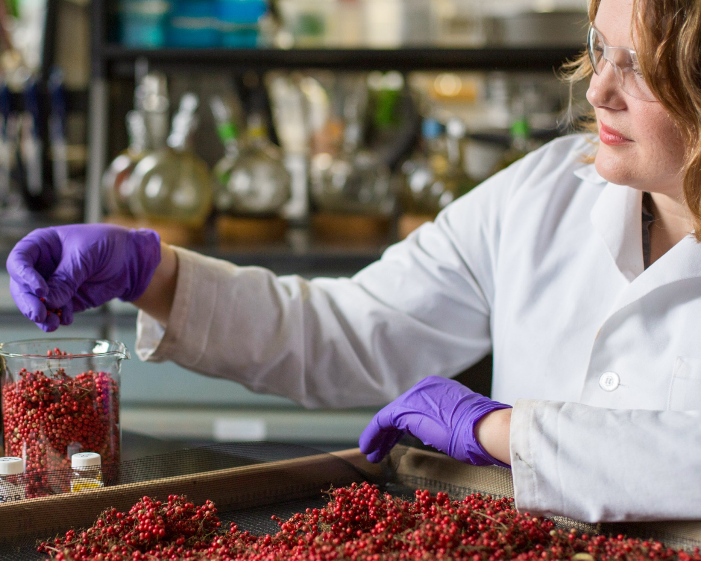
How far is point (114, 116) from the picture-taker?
2.46 metres

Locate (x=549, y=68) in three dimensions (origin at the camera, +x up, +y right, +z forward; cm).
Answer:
(48, 46, 225)

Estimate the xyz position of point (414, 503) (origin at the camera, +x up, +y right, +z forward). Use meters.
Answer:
(-0.19, 0.05, 0.81)

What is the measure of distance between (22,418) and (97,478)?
0.33 feet

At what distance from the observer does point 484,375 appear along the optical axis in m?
1.39

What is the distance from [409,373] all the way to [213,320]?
29 cm

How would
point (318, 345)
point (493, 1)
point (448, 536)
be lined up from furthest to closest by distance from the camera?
point (493, 1)
point (318, 345)
point (448, 536)

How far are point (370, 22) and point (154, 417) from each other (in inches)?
41.0

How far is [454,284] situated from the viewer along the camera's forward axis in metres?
1.33

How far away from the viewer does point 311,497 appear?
0.90m

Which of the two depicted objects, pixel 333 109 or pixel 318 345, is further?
pixel 333 109

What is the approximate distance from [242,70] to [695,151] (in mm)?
1396

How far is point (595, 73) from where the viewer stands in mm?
1063

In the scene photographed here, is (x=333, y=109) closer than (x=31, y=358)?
No

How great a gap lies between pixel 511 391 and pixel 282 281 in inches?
13.3

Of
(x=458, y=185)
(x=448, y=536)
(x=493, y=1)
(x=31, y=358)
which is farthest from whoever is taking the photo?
(x=493, y=1)

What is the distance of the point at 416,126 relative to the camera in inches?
99.5

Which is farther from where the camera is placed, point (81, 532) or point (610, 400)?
point (610, 400)

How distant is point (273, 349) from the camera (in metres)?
1.26

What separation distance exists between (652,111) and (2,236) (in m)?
1.84

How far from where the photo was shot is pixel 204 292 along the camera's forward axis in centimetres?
123

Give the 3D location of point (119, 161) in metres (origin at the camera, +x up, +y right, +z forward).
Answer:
(0.27, -0.52, 2.21)

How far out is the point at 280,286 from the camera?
1293 millimetres
